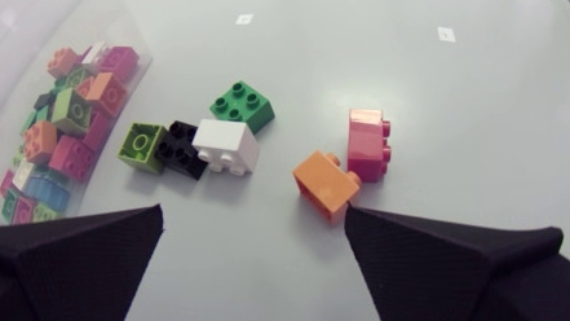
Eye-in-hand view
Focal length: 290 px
### Estimate the distance that separates point x=318, y=45 and the orange brick seen at x=326, y=181. Answer in centimetres.
approx. 13.7 centimetres

### Give me the range from the camera to the orange brick seen at x=326, y=181. Answer in centimetres.
approx. 14.7 centimetres

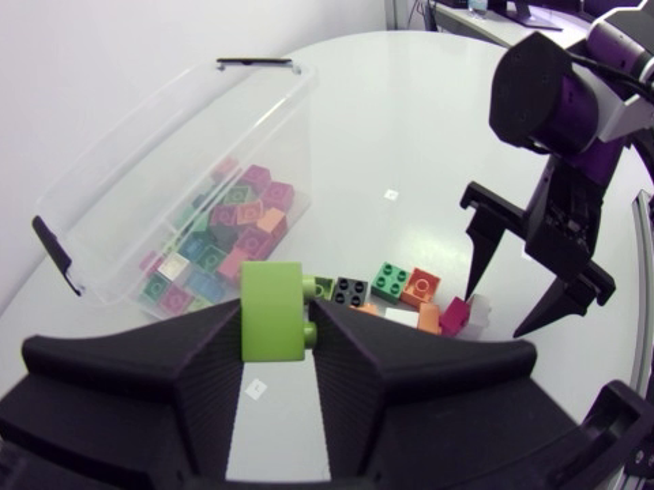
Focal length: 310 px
### Estimate the distance that separates point x=408, y=140 and the lime brick seen at x=274, y=312. Answer in centimetres.
approx. 43.4 centimetres

### Give me the range from the camera to the lime brick seen at x=274, y=312. Answer in centimetres.
approx. 8.9 centimetres

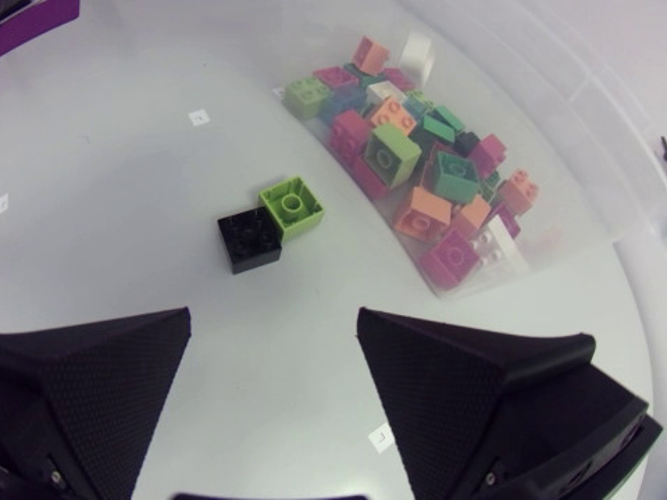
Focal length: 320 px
### Estimate the distance that separates the black brick seen at x=250, y=236 and the green brick seen at x=291, y=207. Answer in centimetres.
approx. 3.7 centimetres

### Give me the range from the camera to the green brick seen at x=291, y=207. Answer in centimetres.
approx. 20.7 centimetres

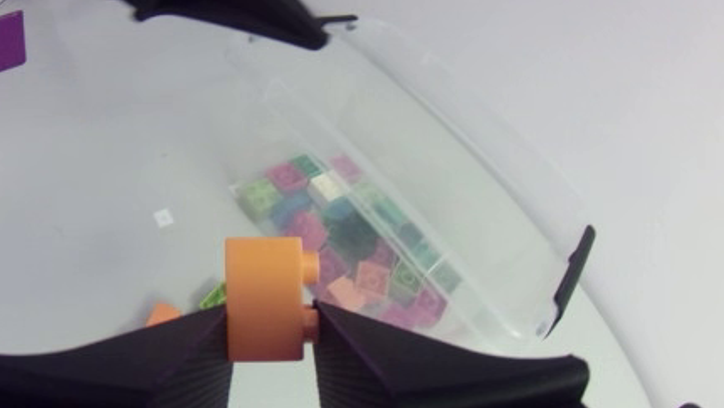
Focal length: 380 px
### Estimate the distance that separates the orange brick seen at x=266, y=298 and point x=427, y=403. Answer in centimetres.
approx. 5.6 centimetres

### Give me the range from the camera to point x=373, y=259. Answer in centimetres.
approx. 24.3 centimetres

